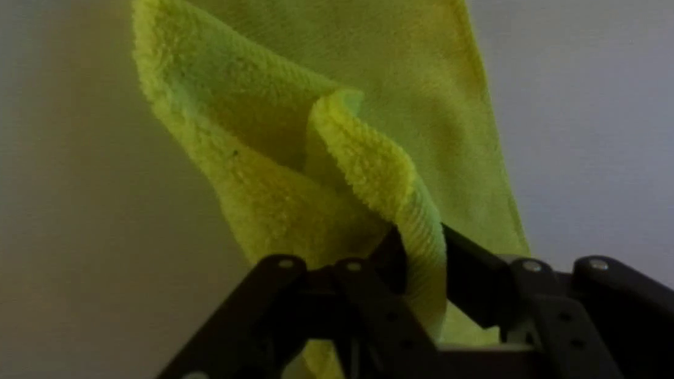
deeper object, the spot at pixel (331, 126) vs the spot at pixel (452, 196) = The spot at pixel (452, 196).
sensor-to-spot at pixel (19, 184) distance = 5.6 inches.
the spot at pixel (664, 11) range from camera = 7.9 inches.
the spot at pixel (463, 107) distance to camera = 7.2 inches.
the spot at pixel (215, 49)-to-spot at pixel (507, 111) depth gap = 2.2 inches.
